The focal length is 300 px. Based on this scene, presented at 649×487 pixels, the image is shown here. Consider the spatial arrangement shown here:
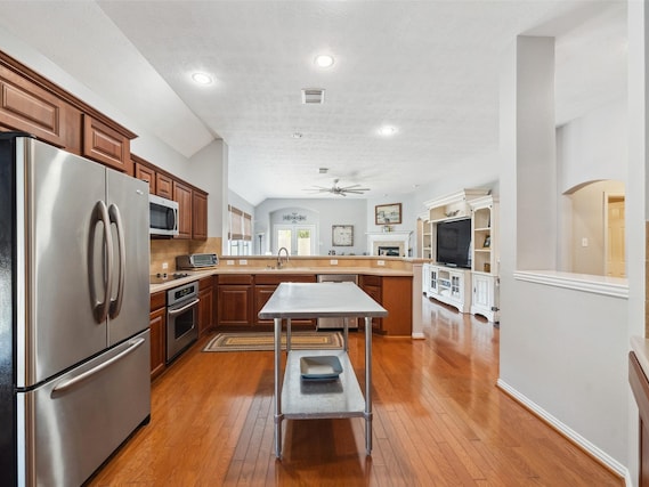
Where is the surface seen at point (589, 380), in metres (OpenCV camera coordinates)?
(1.55, 0.81, 1.81)

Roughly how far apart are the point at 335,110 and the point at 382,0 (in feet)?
5.39

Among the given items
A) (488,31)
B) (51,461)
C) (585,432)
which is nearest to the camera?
(51,461)

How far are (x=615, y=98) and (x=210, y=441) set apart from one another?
505cm

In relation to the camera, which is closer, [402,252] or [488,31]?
[488,31]

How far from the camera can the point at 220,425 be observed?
79.4 inches

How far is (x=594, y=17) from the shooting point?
7.21ft

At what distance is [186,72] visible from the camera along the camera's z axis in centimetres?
284

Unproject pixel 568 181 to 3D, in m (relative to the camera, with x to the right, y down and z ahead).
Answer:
(3.24, -0.82, 4.08)

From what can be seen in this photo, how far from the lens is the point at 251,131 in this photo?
431 centimetres

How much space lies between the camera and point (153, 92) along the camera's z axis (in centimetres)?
310

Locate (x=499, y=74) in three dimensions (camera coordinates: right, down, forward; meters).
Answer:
(1.63, -1.58, 2.87)

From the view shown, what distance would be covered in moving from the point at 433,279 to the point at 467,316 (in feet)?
5.56

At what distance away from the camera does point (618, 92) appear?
3257 millimetres

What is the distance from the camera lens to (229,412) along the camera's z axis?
2.18 metres

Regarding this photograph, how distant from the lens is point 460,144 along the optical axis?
4.88 m

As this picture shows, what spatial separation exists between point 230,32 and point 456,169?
209 inches

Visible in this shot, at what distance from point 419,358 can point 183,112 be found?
393 cm

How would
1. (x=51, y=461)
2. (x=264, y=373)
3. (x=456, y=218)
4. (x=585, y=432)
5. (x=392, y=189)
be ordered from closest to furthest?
(x=51, y=461) → (x=585, y=432) → (x=264, y=373) → (x=456, y=218) → (x=392, y=189)

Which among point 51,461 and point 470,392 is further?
point 470,392

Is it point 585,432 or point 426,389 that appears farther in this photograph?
point 426,389

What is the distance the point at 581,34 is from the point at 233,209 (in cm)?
636

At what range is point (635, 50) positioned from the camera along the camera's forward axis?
1.42 m
